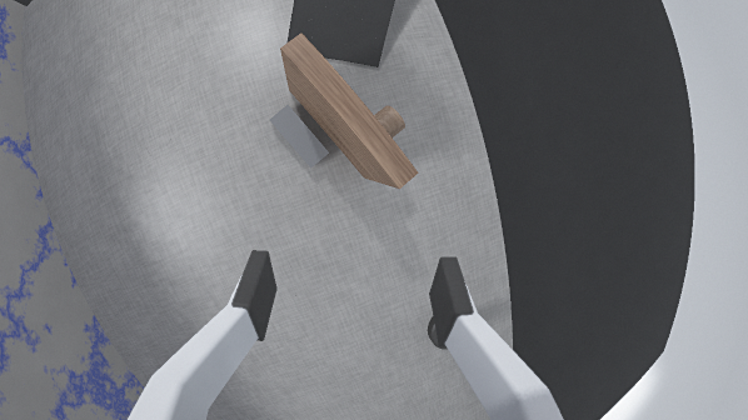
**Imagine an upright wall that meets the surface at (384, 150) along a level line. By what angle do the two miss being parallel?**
About 90°.

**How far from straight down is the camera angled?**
About 16°.

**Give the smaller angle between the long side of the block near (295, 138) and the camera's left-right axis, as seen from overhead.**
About 51°.

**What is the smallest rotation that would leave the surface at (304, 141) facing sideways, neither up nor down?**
About 90°.

